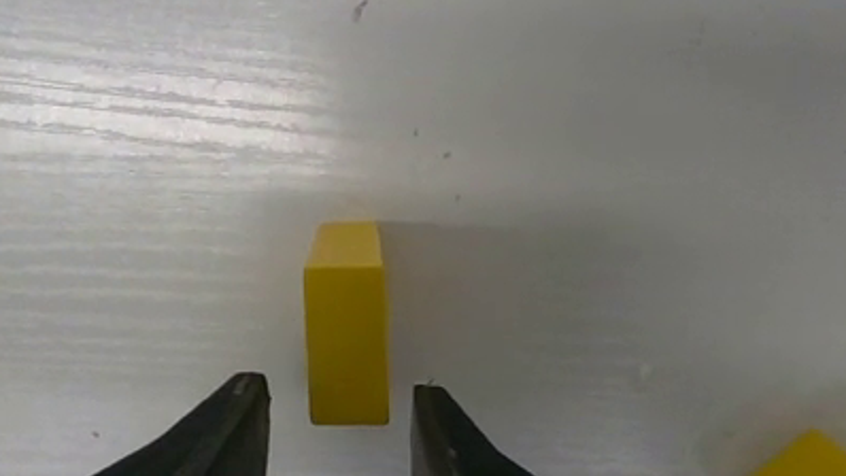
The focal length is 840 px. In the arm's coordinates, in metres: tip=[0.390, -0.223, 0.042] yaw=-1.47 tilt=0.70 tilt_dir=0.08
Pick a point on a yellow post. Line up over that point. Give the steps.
Yellow post: at (349, 321)
Where the gripper would land: (333, 398)
Error right in the picture ≈ 0.003 m
Error up in the picture ≈ 0.019 m
Picture right, in the arm's axes = (cos(yaw), sin(yaw)) = (cos(-1.47), sin(-1.47)) = (0.101, -0.995)
Picture up, in the arm's axes = (-sin(yaw), cos(yaw)) = (0.995, 0.101)
Move = error right · picture right + error up · picture up = 0.003 · (0.101, -0.995) + 0.019 · (0.995, 0.101) = (0.019, -0.001) m
New position = tip + move = (0.390, -0.223) + (0.019, -0.001) = (0.409, -0.224) m
Length of the move = √(0.019² + (-0.001)²) = 0.019 m
Already lined up (within 0.02 m)? 0.019 < 0.02, so yes
